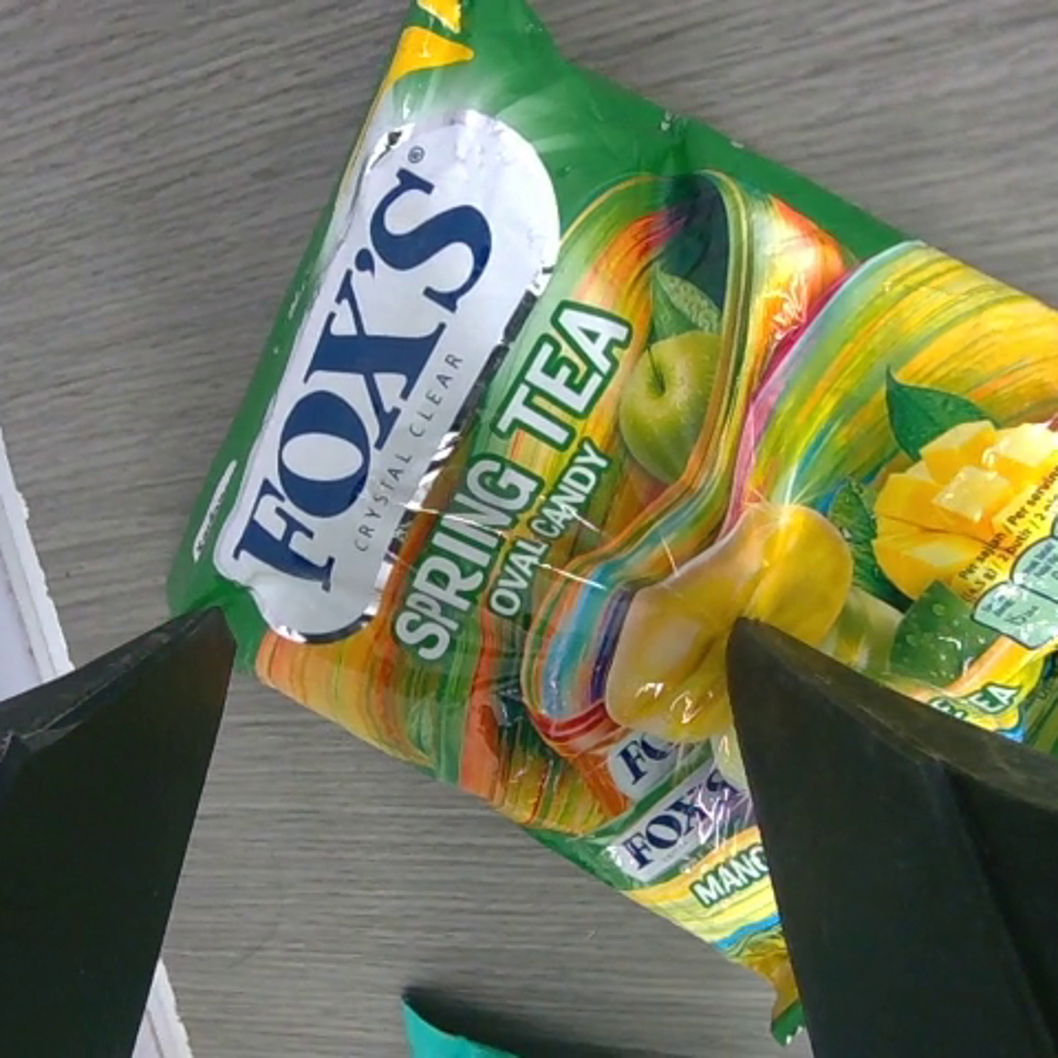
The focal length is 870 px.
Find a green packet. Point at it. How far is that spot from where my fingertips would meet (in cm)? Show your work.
Where the fingertips would meet: at (476, 631), depth ≈ 14.9 cm
Green packet: at (605, 395), depth ≈ 12.7 cm
Forward = object depth - fingertip depth = 12.7 - 14.9 = -2.2 cm
Right of the fingertips ≈ 1.9 cm
Down from the fingertips ≈ -3.7 cm
Distance = sqrt(forward^2 + right^2 + down^2) = sqrt((-2.2)^2 + 1.9^2 + (-3.7)^2) = 4.7 cm
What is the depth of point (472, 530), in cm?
13.4
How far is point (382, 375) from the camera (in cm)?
13.0
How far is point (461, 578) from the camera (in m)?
0.136
